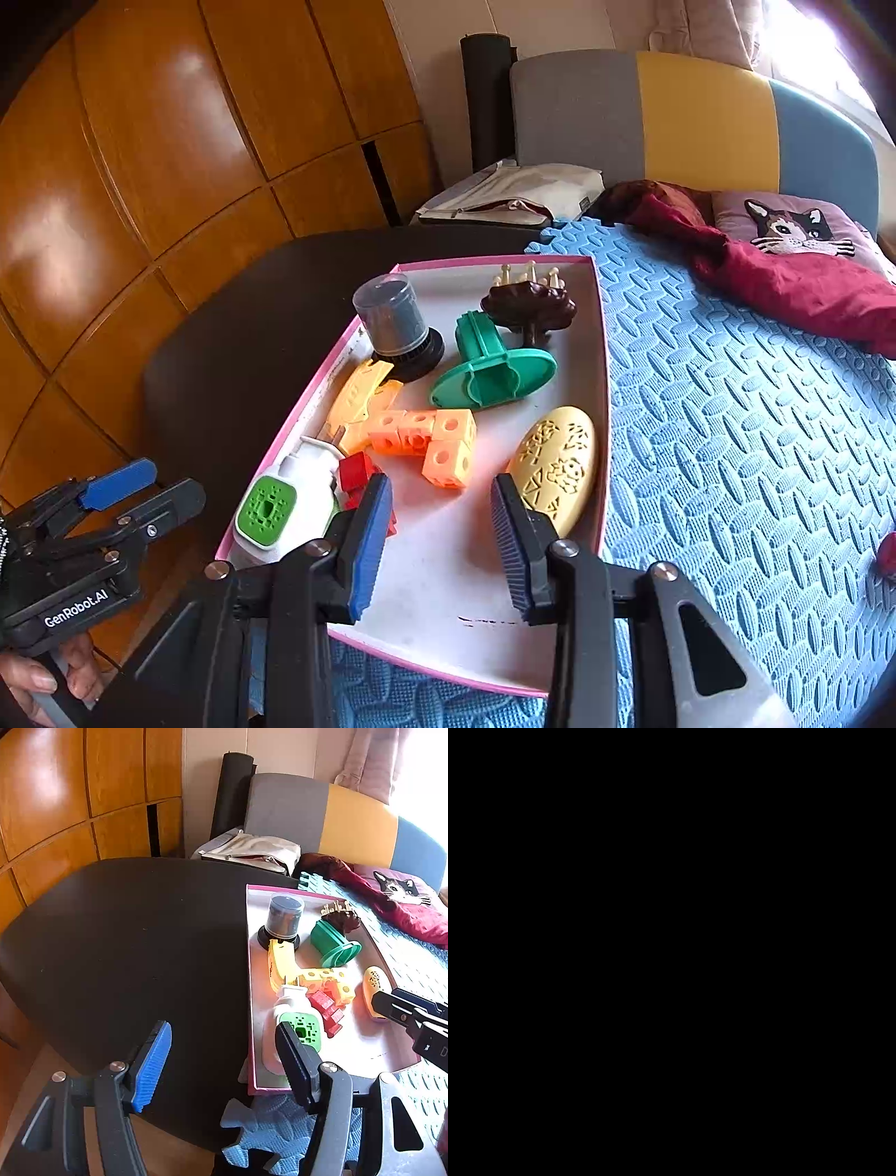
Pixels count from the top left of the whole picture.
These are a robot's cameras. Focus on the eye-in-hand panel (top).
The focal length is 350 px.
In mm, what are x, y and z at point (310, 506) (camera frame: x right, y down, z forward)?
(-64, 57, 155)

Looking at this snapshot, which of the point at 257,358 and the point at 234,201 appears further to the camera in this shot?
the point at 234,201

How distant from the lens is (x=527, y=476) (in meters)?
0.15

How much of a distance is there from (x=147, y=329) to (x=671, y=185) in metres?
1.32

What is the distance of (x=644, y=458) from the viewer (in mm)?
167

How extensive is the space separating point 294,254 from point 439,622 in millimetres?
734

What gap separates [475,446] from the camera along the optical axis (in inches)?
7.88

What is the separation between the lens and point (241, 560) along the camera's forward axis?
6.30 inches

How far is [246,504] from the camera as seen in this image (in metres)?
0.16

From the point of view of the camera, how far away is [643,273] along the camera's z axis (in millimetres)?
279

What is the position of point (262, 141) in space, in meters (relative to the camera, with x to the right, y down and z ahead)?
(-0.497, -0.697, 0.674)

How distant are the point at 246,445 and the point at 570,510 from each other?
0.28 metres

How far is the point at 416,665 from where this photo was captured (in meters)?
0.10

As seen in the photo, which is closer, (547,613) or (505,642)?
(547,613)

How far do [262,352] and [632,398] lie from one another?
0.41 meters

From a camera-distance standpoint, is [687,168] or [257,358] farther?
[687,168]

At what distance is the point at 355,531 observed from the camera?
8.5cm
